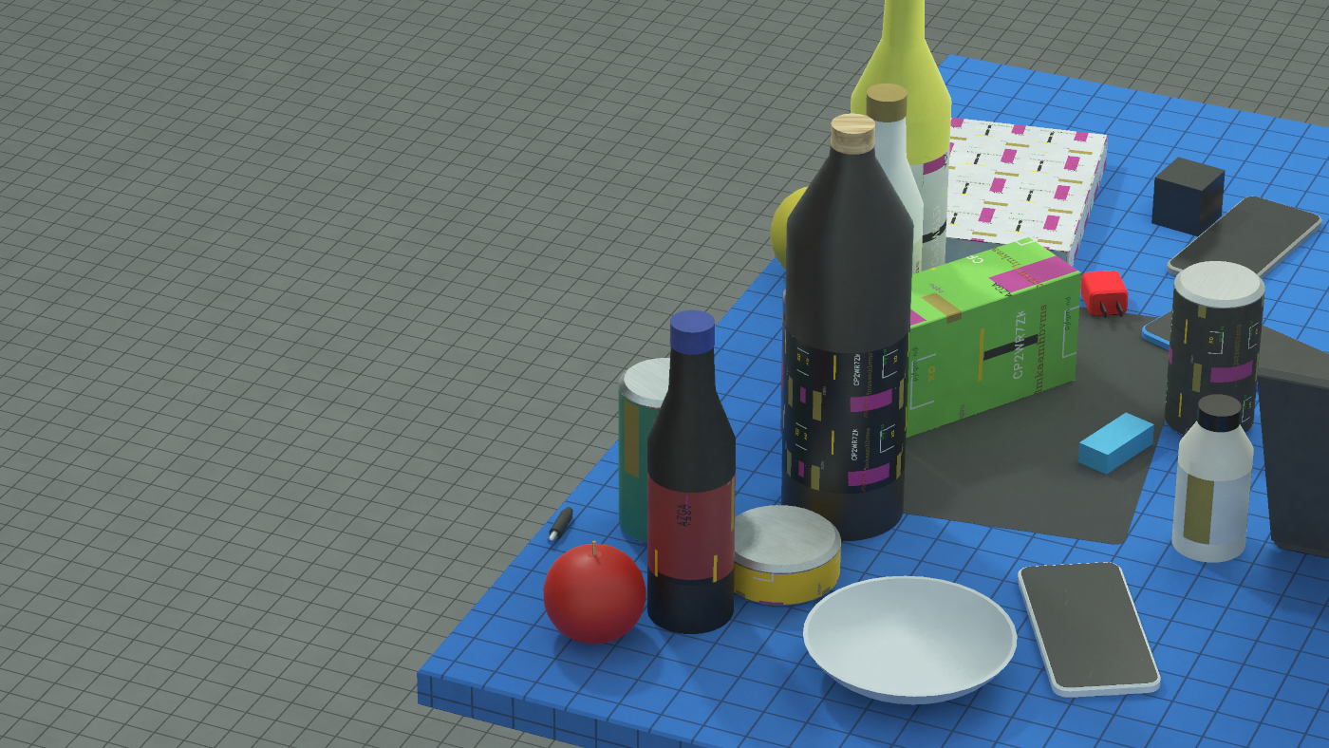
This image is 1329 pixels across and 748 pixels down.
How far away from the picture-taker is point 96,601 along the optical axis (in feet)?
13.319

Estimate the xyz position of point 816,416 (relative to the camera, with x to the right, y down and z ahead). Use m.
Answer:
(0.107, 0.030, 2.948)

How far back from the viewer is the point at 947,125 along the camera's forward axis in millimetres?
3174

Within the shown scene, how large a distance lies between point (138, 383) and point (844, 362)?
1.639 meters

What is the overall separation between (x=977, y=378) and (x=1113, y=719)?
0.399 metres

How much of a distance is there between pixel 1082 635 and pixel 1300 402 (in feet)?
0.727

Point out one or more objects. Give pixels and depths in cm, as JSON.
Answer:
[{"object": "bottle", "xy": [1213, 483], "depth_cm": 293.9}, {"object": "block", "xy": [1188, 196], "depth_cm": 337.1}]

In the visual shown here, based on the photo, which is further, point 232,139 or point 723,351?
point 232,139

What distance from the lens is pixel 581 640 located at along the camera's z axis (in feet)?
9.395

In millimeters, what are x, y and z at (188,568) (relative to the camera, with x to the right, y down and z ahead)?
(-465, 190, 4110)

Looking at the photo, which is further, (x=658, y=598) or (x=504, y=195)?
(x=504, y=195)

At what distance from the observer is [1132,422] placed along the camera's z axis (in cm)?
310.2

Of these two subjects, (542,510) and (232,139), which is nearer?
(542,510)

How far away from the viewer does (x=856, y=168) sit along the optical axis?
113.11 inches

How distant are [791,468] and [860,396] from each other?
0.089m

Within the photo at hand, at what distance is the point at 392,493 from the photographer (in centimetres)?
422.9

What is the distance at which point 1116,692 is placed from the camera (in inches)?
111.38

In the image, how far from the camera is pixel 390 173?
481.8 centimetres
